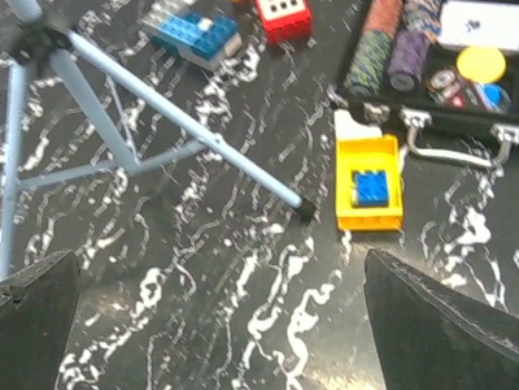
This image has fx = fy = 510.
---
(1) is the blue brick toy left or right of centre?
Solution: right
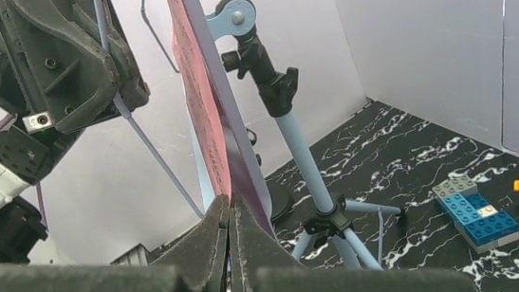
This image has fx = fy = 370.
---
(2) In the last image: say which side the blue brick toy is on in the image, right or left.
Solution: right
